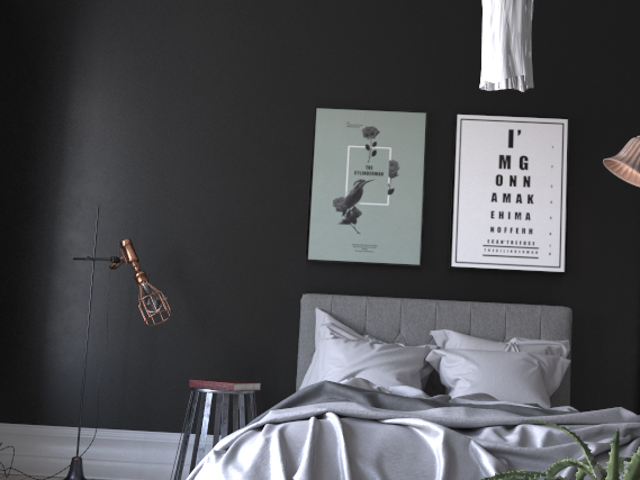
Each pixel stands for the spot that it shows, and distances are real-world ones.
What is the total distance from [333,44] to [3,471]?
3658 millimetres

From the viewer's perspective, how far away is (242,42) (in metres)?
6.99

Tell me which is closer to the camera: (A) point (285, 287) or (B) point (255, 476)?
(B) point (255, 476)

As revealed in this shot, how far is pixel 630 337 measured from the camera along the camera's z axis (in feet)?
21.8

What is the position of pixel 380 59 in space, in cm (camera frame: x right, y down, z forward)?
(43, -127, 693)

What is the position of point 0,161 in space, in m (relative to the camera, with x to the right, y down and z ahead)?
(-2.23, -0.55, 7.00)

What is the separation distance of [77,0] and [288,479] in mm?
4412

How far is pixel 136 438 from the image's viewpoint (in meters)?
6.75

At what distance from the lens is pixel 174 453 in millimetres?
6725

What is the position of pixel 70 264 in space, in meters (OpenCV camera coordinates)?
(-1.72, 0.17, 6.91)

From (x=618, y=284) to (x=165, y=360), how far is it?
10.2 feet

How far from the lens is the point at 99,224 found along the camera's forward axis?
692 cm

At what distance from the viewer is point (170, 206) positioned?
6911 millimetres

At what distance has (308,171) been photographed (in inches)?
271

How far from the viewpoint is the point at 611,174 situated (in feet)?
22.2

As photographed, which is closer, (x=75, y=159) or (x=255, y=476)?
(x=255, y=476)

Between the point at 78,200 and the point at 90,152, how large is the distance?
348mm

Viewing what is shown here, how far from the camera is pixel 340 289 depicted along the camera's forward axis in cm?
679

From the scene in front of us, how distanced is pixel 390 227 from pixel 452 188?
1.64 feet

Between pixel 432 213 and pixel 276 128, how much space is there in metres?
1.23
